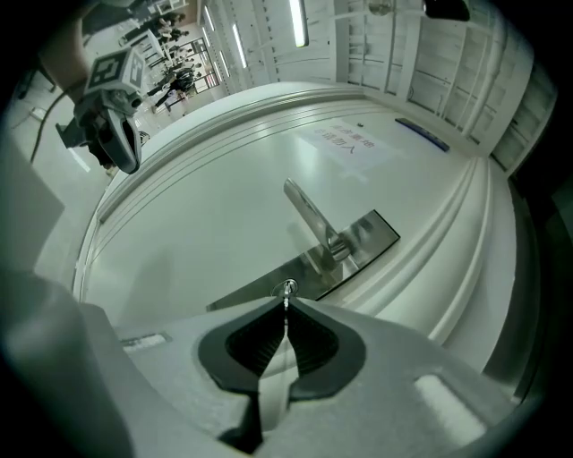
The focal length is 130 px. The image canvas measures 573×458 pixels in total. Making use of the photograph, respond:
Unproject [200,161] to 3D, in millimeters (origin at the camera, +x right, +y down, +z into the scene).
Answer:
(-319, -246, 423)

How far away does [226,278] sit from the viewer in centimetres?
19.9

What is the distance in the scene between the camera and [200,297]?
7.33 inches

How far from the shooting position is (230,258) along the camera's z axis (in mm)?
217

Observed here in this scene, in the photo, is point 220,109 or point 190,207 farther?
point 220,109

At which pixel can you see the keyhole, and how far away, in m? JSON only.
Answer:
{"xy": [289, 287], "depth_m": 0.173}

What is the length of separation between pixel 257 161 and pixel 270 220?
0.210 m

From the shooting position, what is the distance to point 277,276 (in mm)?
185

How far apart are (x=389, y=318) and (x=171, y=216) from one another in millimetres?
480

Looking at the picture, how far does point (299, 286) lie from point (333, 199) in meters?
0.172

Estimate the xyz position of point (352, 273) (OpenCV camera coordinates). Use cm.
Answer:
(9.0, 6.4, 17.1)

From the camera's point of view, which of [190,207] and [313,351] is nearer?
[313,351]

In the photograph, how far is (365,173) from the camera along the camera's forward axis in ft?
0.911

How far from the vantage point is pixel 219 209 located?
0.912ft

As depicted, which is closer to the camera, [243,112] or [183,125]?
[243,112]

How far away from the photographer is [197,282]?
0.201 m

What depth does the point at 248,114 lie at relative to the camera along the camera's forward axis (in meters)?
0.557

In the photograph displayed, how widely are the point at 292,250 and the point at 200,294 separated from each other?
172 millimetres
